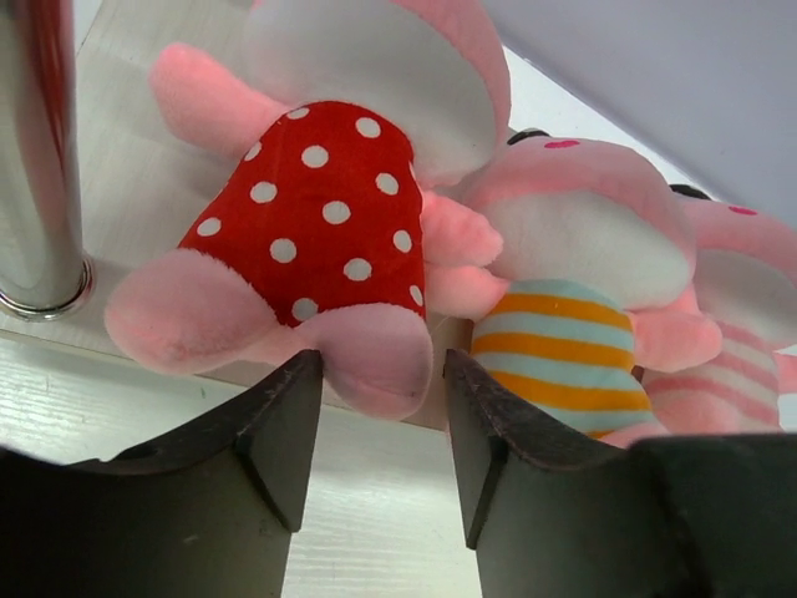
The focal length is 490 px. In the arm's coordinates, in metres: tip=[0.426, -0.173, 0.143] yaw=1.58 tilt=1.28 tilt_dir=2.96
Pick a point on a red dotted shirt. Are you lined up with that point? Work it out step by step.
Red dotted shirt: pixel (314, 218)
Going straight down, the gripper lands at: (382, 359)
Error right in the picture ~ -0.025 m
Error up in the picture ~ 0.041 m
Picture right, in the arm's axes = (cos(yaw), sin(yaw)) = (cos(1.58), sin(1.58)) = (-0.009, 1.000)
Picture up, in the arm's axes = (-sin(yaw), cos(yaw)) = (-1.000, -0.009)
Move = error right * picture right + error up * picture up = -0.025 * (-0.009, 1.000) + 0.041 * (-1.000, -0.009) = (-0.041, -0.025) m
New position = tip + move = (0.426, -0.173) + (-0.041, -0.025) = (0.385, -0.198) m
Length of the move = sqrt((-0.041)**2 + (-0.025)**2) = 0.048 m
Lined up (within 0.02 m)? 0.048 >= 0.02, so no
